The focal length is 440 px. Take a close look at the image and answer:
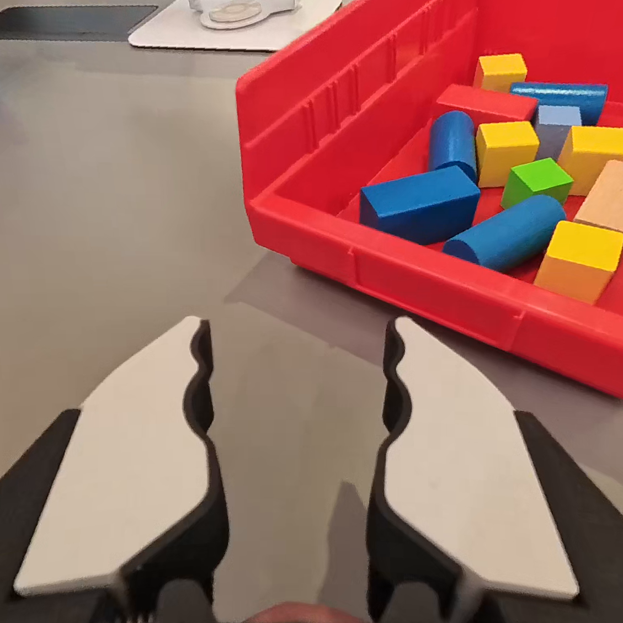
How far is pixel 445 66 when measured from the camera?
36.2cm

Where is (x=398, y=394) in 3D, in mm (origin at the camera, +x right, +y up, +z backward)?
(19, -19, -97)

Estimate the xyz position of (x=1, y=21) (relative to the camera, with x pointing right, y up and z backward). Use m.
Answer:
(-0.431, 0.395, -0.655)

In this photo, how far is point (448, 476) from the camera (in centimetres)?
7.4

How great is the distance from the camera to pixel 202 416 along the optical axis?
101mm

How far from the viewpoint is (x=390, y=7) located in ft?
0.930

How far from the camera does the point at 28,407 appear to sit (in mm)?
222

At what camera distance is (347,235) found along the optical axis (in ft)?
0.685

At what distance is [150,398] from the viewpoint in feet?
0.300

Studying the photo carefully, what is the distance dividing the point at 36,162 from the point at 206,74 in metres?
0.192

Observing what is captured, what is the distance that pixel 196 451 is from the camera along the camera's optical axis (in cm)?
7.8

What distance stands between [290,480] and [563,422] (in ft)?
0.404
